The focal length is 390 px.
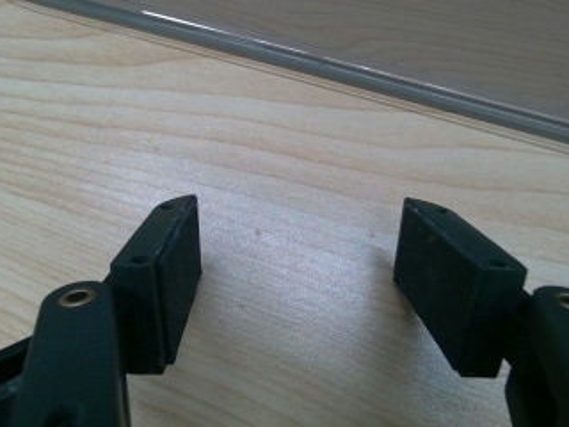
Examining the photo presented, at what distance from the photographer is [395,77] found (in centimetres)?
15.1

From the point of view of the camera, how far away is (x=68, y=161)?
125mm

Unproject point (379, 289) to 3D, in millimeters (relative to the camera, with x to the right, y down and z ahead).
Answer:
(26, 21, 109)

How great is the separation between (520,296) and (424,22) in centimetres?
13.9

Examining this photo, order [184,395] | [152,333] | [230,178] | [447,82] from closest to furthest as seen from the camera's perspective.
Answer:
[152,333] → [184,395] → [230,178] → [447,82]

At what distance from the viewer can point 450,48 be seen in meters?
0.160

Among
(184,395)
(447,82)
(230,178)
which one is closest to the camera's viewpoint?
(184,395)

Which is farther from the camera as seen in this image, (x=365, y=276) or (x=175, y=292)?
(x=365, y=276)

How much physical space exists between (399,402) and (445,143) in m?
0.086

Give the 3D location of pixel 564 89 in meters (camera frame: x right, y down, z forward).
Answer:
(0.107, -0.048, 0.152)

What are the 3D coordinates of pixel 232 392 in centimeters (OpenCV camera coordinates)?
(-1.3, 4.4, 9.4)

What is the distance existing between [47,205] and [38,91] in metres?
0.052

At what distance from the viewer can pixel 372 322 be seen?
0.105m

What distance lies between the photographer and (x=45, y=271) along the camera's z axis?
0.107m

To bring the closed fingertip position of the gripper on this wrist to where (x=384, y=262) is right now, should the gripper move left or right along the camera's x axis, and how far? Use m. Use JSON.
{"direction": "right", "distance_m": 0.025}

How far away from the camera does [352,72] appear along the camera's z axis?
0.151m

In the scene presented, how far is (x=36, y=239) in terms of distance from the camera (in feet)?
0.365

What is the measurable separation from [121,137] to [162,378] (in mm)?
80

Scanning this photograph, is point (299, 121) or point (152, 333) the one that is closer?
point (152, 333)

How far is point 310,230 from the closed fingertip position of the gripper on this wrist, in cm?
0.6

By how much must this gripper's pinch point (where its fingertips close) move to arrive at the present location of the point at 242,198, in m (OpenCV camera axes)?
(-0.017, -0.011, 0.009)

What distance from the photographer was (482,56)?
0.159m

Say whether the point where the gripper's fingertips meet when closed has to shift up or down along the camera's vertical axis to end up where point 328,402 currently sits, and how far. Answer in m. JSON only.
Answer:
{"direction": "down", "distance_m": 0.040}

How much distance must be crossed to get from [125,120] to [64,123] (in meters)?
0.021

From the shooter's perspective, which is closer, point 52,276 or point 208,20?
point 52,276

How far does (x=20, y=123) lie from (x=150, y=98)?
4.6 cm

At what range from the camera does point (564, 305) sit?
0.066m
